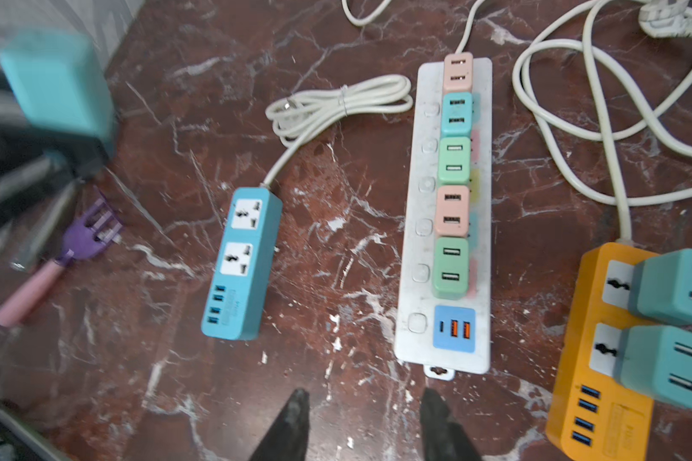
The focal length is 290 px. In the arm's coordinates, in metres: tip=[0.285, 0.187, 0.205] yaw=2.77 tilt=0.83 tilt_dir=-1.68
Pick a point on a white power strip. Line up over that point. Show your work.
White power strip: at (415, 349)
Going straight down, the gripper lands at: (409, 363)
Gap right in the picture ≈ 0.005 m
Gap up in the picture ≈ 0.011 m
Picture right, in the arm's axes = (cos(yaw), sin(yaw)) = (cos(2.77), sin(2.77)) = (-0.932, 0.363)
Picture up, in the arm's axes = (-sin(yaw), cos(yaw)) = (-0.363, -0.932)
Move = gap right * picture right + gap up * picture up = 0.005 * (-0.932, 0.363) + 0.011 * (-0.363, -0.932) = (-0.009, -0.008) m
Goal = tip + move = (0.285, 0.187) + (-0.009, -0.008) = (0.276, 0.179) m
Distance to move = sqrt((-0.009)^2 + (-0.008)^2) = 0.012 m
Already lined up (within 0.02 m)? 0.012 < 0.02, so yes
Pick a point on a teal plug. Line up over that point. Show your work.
Teal plug: at (665, 365)
Going straight down, the gripper lands at: (409, 363)
Gap right in the picture ≈ 0.157 m
Gap up in the picture ≈ 0.004 m
Picture right, in the arm's axes = (cos(yaw), sin(yaw)) = (cos(2.77), sin(2.77)) = (-0.932, 0.363)
Picture up, in the arm's axes = (-sin(yaw), cos(yaw)) = (-0.363, -0.932)
Move = gap right * picture right + gap up * picture up = 0.157 * (-0.932, 0.363) + 0.004 * (-0.363, -0.932) = (-0.148, 0.053) m
Goal = tip + move = (0.285, 0.187) + (-0.148, 0.053) = (0.137, 0.240) m
Distance to move = sqrt((-0.148)^2 + 0.053^2) = 0.157 m
Already lined up (within 0.02 m)? 0.157 >= 0.02, so no
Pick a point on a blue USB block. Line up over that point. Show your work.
Blue USB block: at (231, 317)
Going straight down, the gripper lands at: (409, 363)
Gap right in the picture ≈ -0.182 m
Gap up in the picture ≈ 0.040 m
Picture right, in the arm's axes = (cos(yaw), sin(yaw)) = (cos(2.77), sin(2.77)) = (-0.932, 0.363)
Picture up, in the arm's axes = (-sin(yaw), cos(yaw)) = (-0.363, -0.932)
Move = gap right * picture right + gap up * picture up = -0.182 * (-0.932, 0.363) + 0.040 * (-0.363, -0.932) = (0.155, -0.103) m
Goal = tip + move = (0.285, 0.187) + (0.155, -0.103) = (0.440, 0.084) m
Distance to move = sqrt(0.155^2 + (-0.103)^2) = 0.186 m
Already lined up (within 0.02 m)? 0.186 >= 0.02, so no
